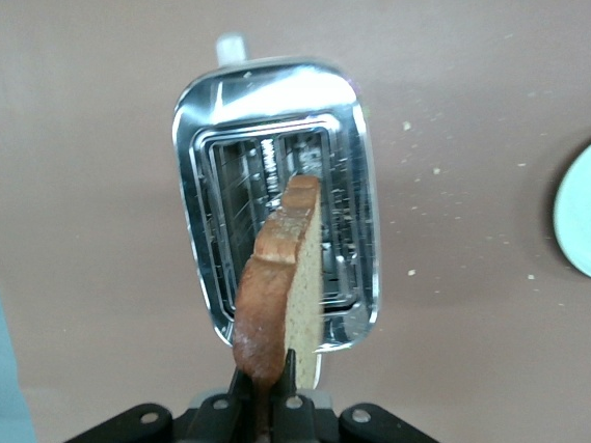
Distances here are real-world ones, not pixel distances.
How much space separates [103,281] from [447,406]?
50.9cm

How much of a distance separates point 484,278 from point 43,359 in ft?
2.075

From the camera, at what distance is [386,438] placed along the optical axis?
100 millimetres

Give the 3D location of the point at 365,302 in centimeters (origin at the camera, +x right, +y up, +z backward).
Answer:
(5.8, -6.8, -33.9)

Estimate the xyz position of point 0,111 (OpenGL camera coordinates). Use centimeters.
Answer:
(-36.8, 13.7, -49.4)

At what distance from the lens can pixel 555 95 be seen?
453mm

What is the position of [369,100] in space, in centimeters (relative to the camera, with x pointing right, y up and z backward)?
(8.5, 14.1, -46.6)

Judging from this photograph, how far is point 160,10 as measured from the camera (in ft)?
1.486

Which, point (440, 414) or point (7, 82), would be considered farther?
point (440, 414)

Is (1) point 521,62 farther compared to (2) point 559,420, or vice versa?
(2) point 559,420

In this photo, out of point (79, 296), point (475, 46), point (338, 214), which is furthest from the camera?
point (79, 296)

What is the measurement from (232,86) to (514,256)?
1.343 feet

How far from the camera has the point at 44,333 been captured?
1.887 feet

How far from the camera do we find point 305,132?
303 millimetres

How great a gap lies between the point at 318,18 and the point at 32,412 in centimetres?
69.8

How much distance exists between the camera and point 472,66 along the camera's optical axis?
0.450 metres

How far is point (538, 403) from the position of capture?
556 mm

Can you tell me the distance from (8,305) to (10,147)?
0.747 feet

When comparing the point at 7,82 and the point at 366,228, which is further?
the point at 7,82

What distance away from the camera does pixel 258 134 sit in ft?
0.995

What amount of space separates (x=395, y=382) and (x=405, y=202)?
0.256 metres

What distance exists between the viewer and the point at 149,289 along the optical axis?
54.6 centimetres

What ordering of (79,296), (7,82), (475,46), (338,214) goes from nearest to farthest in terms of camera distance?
(338,214)
(475,46)
(7,82)
(79,296)
